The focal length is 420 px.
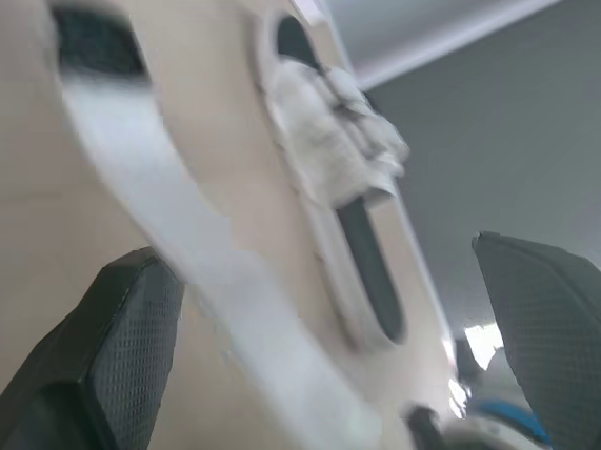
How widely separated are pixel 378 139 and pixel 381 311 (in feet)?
0.395

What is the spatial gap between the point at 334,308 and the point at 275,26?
0.203 m

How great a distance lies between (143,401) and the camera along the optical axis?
0.072 metres

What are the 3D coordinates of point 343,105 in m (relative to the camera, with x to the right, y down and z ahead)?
(0.028, -0.078, 0.272)

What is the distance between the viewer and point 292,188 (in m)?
0.282

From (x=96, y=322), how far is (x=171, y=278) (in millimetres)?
22

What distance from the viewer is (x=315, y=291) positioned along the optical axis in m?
0.257

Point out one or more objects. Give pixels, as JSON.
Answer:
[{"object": "strap", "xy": [161, 207]}]

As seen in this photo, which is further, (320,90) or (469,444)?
(320,90)

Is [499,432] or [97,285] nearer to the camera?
[97,285]

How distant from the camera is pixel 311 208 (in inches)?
10.99

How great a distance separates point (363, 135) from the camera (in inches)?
10.71

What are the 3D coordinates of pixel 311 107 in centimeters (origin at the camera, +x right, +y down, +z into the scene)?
(0.7, -7.6, 26.9)

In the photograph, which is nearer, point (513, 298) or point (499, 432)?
point (513, 298)

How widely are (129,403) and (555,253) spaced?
79 mm

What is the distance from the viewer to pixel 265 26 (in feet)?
0.967

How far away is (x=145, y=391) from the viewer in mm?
72

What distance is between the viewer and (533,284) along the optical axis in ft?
0.255
